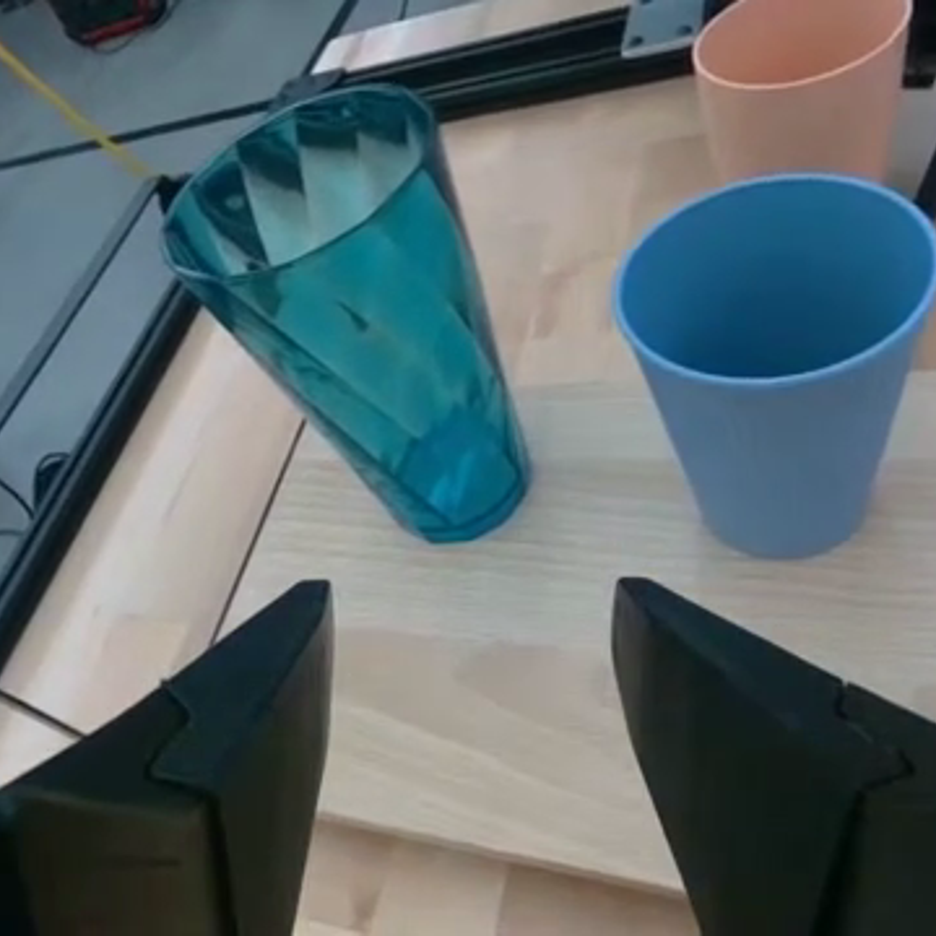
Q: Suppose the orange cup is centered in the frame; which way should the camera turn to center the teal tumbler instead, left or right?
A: Left
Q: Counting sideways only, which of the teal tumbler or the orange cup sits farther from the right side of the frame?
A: The teal tumbler
